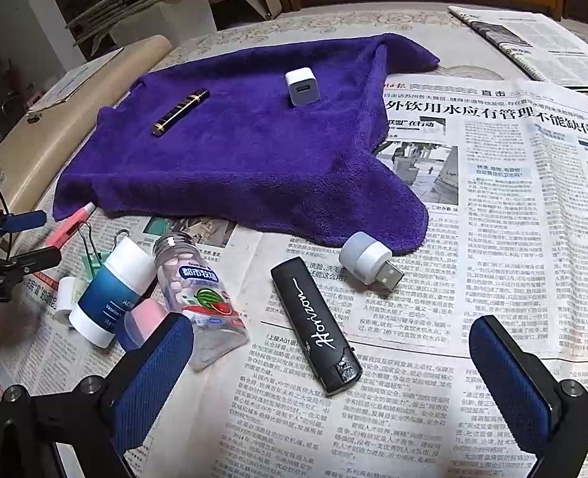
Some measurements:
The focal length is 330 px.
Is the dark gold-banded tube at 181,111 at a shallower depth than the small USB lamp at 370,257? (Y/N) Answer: N
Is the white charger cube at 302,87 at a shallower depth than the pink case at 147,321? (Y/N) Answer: N
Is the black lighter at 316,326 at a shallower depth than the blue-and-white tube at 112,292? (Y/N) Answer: Y
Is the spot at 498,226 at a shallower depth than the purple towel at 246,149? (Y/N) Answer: Y
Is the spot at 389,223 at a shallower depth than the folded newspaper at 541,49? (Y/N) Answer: Y
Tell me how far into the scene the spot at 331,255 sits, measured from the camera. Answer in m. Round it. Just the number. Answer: 0.20
